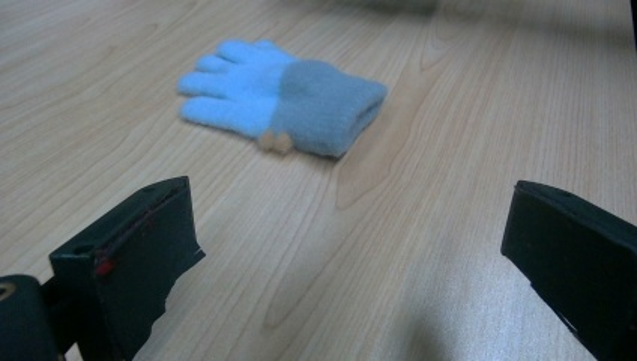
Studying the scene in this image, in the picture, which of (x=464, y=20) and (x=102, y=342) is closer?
(x=102, y=342)

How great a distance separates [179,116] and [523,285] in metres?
0.194

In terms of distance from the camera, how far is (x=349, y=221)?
0.476 feet

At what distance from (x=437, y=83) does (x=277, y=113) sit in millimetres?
108

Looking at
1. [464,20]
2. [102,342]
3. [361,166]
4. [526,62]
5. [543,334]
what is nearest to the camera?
[102,342]

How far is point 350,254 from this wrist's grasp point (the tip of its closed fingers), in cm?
3.2

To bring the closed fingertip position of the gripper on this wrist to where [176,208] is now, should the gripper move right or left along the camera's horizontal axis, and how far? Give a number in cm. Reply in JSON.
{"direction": "left", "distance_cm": 4.3}

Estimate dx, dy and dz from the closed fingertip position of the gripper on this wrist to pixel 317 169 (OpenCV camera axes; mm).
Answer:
(-10, -13, 52)

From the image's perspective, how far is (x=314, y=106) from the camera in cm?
17.2

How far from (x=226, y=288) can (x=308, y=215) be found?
46mm

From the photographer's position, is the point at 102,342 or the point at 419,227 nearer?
the point at 102,342

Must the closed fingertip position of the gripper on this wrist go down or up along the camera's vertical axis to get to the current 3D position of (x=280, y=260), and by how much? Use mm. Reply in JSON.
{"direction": "down", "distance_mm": 25}

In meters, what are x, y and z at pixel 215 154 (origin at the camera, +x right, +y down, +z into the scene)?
(-0.055, -0.014, 0.174)

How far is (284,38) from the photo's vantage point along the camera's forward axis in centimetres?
25.3

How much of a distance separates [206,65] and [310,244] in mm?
149

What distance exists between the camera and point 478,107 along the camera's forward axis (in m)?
0.194

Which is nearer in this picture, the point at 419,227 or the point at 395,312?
the point at 395,312

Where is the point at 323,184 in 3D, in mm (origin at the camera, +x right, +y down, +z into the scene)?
(3, 2, 159)

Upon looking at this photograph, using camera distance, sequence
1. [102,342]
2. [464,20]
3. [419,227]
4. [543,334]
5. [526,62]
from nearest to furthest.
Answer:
[102,342], [543,334], [419,227], [526,62], [464,20]

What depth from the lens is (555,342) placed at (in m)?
0.111

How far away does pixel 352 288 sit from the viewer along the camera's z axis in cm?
12.6

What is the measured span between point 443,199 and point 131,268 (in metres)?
0.130

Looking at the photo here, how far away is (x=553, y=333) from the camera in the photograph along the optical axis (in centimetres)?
11.3

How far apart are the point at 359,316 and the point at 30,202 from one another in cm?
16.4

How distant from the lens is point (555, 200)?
73mm

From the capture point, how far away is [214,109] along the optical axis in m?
0.188

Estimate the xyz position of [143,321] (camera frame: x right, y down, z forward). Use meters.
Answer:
(-0.036, 0.029, 0.067)
